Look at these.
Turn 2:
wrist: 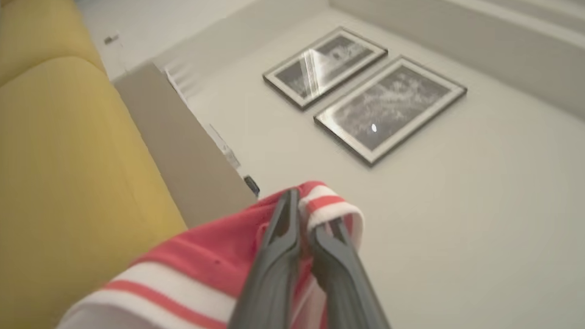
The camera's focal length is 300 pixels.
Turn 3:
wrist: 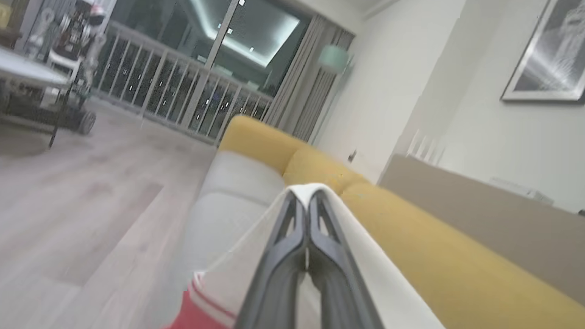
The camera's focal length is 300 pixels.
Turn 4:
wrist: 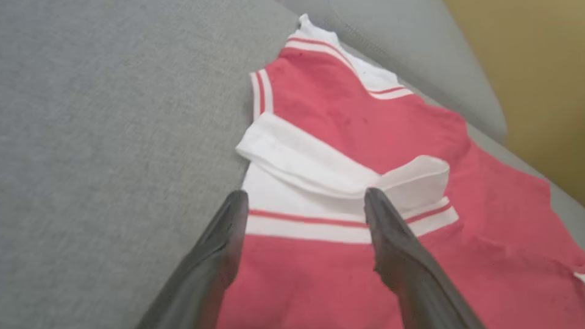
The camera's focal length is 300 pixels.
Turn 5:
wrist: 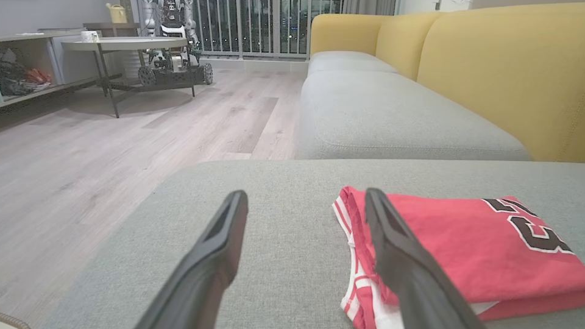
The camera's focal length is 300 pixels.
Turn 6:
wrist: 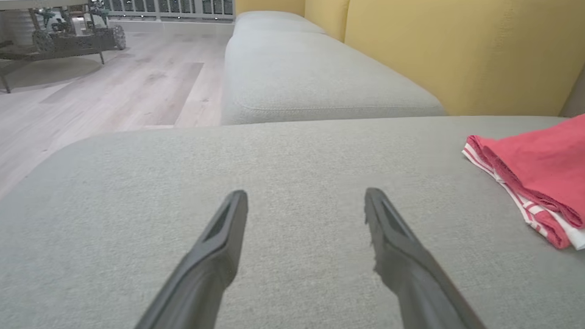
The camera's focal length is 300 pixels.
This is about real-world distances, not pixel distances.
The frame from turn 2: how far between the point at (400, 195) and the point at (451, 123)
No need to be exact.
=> 0.4 meters
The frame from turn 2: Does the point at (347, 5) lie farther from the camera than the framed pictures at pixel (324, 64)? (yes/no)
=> yes
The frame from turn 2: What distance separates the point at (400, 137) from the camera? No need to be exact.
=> 1.3 meters
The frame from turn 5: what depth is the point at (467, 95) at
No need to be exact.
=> 1.1 meters
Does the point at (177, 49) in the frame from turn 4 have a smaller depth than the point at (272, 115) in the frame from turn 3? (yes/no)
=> yes
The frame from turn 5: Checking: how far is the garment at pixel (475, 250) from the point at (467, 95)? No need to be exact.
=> 1.0 meters
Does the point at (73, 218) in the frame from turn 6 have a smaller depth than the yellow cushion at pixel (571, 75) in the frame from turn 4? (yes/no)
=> yes
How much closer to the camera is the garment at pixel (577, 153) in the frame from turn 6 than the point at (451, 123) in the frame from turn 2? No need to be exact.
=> 1.0 meters
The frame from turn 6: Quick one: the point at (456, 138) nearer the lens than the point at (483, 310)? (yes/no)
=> no
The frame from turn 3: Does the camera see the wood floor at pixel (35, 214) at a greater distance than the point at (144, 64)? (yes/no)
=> no
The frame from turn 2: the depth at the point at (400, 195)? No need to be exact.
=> 1.2 meters
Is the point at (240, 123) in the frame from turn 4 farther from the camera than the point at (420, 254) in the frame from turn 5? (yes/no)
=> yes
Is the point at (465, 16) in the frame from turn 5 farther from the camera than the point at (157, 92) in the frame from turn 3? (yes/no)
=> no
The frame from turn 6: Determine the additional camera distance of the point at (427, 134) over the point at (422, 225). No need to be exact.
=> 0.2 meters
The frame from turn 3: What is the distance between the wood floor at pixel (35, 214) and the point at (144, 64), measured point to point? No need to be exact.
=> 2.8 meters
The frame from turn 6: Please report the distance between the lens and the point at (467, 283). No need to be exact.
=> 0.2 meters
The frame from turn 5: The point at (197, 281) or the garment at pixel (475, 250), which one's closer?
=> the point at (197, 281)
